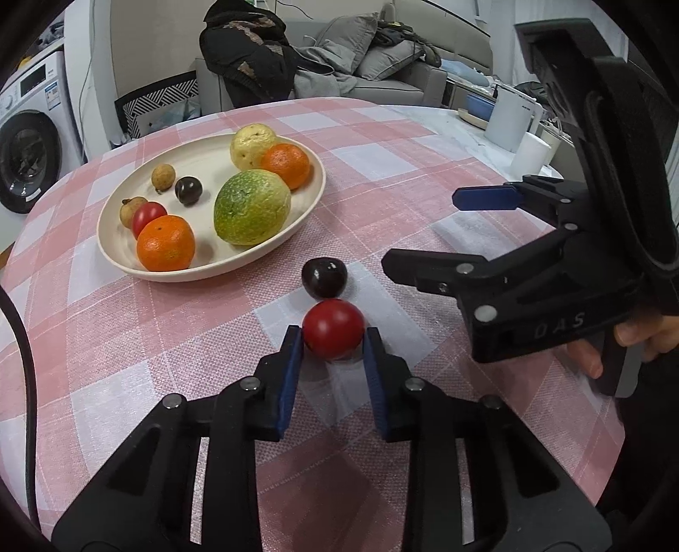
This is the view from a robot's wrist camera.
Getting the green-yellow fruit at [253, 202] to the smaller red tomato at [149, 211] means moving it which way on screen, right or left?
=> Left.
Would getting the pale yellow fruit at [253, 140] to the larger red tomato at [333, 326] involve moving it closer to the camera or farther from the camera?
=> Closer.
I need to know whether the larger red tomato at [333, 326] is narrow enough for fingers that open to 0.013 m. Is it? Return a boolean.
=> False
